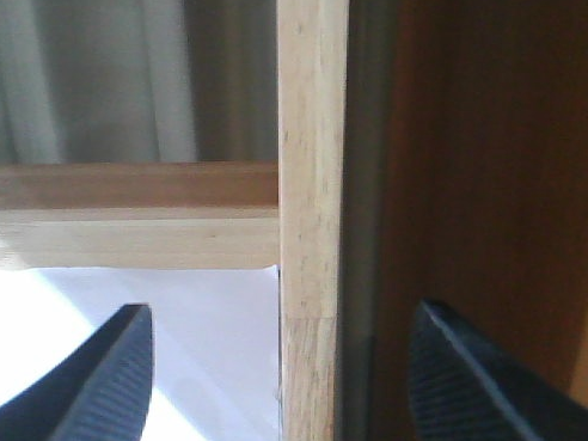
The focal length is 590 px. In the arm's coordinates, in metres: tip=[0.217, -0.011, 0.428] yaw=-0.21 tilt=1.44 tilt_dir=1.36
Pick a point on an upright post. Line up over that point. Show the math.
Upright post: at (312, 230)
Going straight down, the gripper lands: below the image
Error right in the image ≈ 0.007 m
Error up in the image ≈ 0.017 m
Image right, in the arm's axes = (cos(yaw), sin(yaw)) = (cos(-0.21), sin(-0.21)) = (0.978, -0.208)
Image up, in the arm's axes = (-sin(yaw), cos(yaw)) = (0.208, 0.978)
Move = error right × image right + error up × image up = 0.007 × (0.978, -0.208) + 0.017 × (0.208, 0.978) = (0.010, 0.015) m
Target = tip + move = (0.217, -0.011) + (0.010, 0.015) = (0.227, 0.004) m
Length of the move = √(0.010² + 0.015²) = 0.018 m
Lined up already (within 0.02 m)? 0.018 < 0.02, so yes
